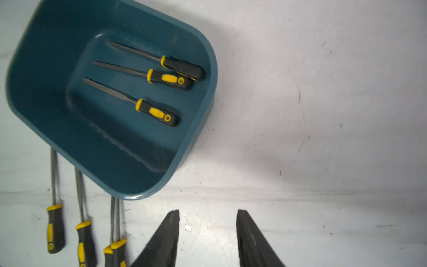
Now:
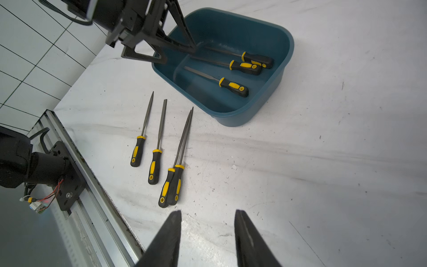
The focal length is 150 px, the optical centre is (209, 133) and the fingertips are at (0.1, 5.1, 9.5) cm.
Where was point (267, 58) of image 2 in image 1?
[194, 68]
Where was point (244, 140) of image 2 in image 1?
[195, 189]
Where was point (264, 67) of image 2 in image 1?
[195, 81]
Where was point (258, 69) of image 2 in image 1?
[187, 83]
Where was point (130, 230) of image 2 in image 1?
out of view
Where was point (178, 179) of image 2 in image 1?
[120, 262]
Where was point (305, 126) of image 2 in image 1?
[262, 160]
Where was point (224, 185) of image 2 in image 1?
[180, 253]
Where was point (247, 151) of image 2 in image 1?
[200, 204]
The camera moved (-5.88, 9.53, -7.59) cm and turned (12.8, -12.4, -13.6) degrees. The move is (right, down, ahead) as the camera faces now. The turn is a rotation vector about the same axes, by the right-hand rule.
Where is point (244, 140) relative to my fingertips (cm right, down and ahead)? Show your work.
Match in image 1: (195, 189)
Lens distortion: small
With the camera's turn undone = (195, 189) rotated by (-12.8, 12.4, 13.6) degrees = (209, 229)
Shift in y = 229 - 140 = 89 px
Pixels from centre = 229 - 133 = 96 px
Depth = (focal length · move down - pixels from centre · move ahead) / shift = (150 · 9.53 - 96 · (-7.59)) / 89 = (1429.5 - (-728.64)) / 89 = 2158.14 / 89 = 24.2 cm
Right of the camera = (x - centre x) · depth / focal length = (244 - 209) · 24.2 / 150 = 5.6 cm
Down from the camera = (y - centre y) · depth / focal length = (140 - 133) · 24.2 / 150 = 1.1 cm
From the fingertips = (right, down, depth) - fingertips = (5.6, 1.1, 24.2) - (0.1, 5.1, 9.5) = (5.5, -4.0, 14.7) cm
Would closing now pinch that exact spot? no
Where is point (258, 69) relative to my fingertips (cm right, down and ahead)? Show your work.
Match in image 1: (187, 83)
Lens distortion: small
With the camera's turn undone = (187, 83) rotated by (-12.8, 12.4, 13.6) degrees = (228, 118)
Shift in y = 118 - 69 = 49 px
Pixels from centre = 118 - 133 = -15 px
Depth = (focal length · move down - pixels from centre · move ahead) / shift = (150 · 9.53 - (-15) · (-7.59)) / 49 = (1429.5 - 113.85) / 49 = 1315.65 / 49 = 26.9 cm
Right of the camera ≈ 8.9 cm
Down from the camera ≈ -10.8 cm
From the fingertips = (right, down, depth) - fingertips = (8.9, -10.8, 26.9) - (0.1, 5.1, 9.5) = (8.8, -15.9, 17.4) cm
Would closing now pinch that exact spot? no
